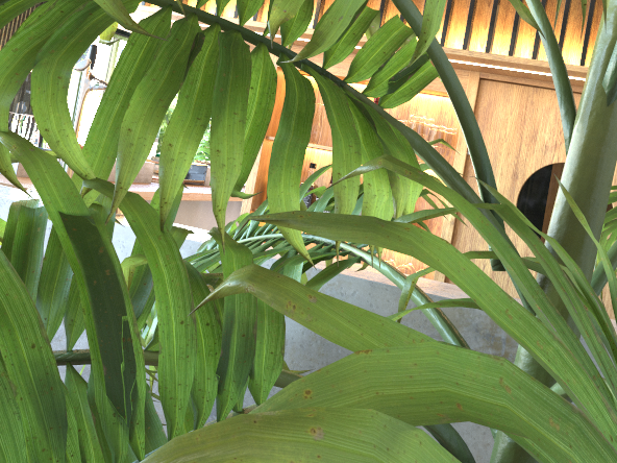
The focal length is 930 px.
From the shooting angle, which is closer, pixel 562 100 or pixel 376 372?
pixel 376 372

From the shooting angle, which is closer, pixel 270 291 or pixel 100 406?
pixel 270 291

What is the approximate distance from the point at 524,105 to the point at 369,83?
10.8 ft

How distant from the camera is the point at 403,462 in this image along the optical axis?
1.12 ft

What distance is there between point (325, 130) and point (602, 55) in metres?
3.60

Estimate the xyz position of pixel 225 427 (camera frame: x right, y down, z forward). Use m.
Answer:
(-0.03, 0.07, 0.33)

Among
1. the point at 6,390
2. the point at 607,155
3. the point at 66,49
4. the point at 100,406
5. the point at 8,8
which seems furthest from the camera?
the point at 607,155

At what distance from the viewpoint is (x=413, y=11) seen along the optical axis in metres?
1.01

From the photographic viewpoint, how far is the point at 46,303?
48.7 inches

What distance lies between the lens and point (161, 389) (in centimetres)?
87

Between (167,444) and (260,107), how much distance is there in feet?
2.52

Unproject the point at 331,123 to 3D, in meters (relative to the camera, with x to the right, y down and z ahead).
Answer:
(0.03, -0.12, 1.01)

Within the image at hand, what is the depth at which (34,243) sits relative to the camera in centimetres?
128

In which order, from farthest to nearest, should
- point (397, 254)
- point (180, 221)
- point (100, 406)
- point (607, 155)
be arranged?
point (180, 221) > point (397, 254) > point (607, 155) > point (100, 406)

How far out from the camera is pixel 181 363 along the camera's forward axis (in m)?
0.89

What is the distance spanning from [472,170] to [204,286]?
3.62 meters

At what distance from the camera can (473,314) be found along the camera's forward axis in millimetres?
2435

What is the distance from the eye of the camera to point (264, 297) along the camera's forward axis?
1.53 feet

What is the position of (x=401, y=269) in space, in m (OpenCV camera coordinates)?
(0.46, 0.18, 4.61)

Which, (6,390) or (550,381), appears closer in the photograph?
(6,390)

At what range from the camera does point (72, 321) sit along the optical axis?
1236 mm

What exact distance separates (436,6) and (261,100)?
0.42 meters

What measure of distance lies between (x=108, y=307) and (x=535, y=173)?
12.3ft
